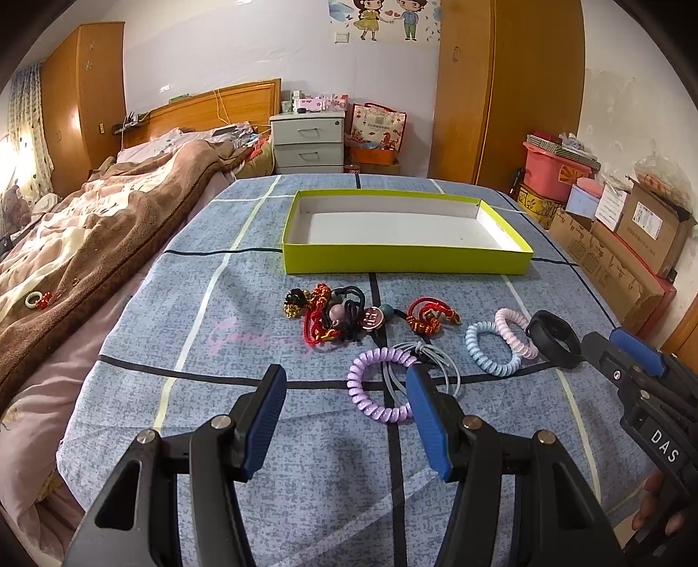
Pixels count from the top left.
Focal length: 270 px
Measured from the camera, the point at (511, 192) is 100 cm away.
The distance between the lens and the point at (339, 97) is 134 cm.
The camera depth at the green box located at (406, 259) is 25 cm.
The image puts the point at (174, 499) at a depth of 5 cm.
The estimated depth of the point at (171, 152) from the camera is 98 cm.
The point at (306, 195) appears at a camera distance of 35 cm.
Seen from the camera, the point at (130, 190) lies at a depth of 75 cm.
